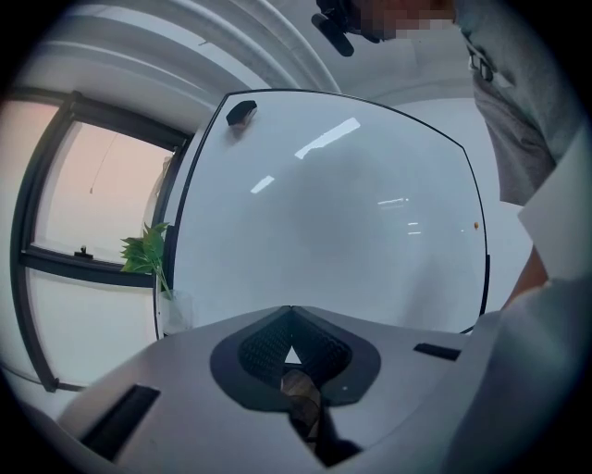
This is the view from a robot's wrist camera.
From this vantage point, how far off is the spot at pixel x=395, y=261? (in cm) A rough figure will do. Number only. 25
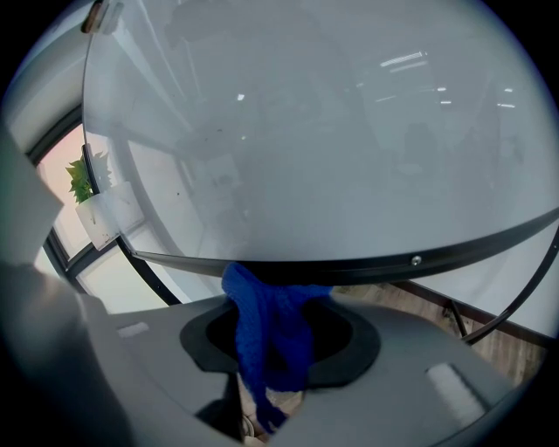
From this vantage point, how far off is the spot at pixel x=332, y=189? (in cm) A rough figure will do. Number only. 7
